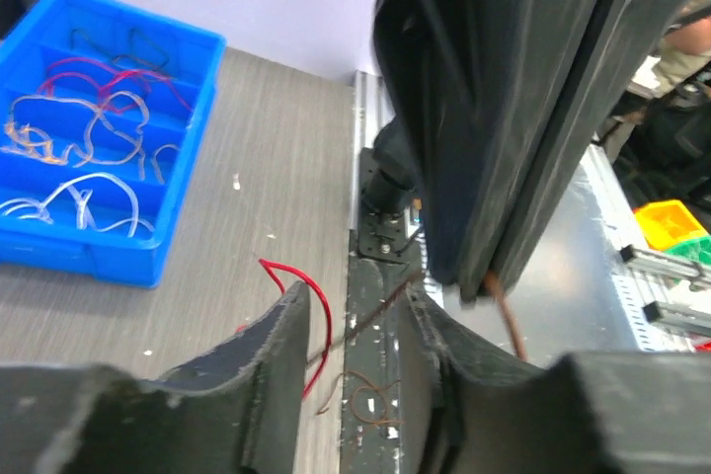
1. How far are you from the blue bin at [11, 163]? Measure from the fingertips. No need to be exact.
43 cm
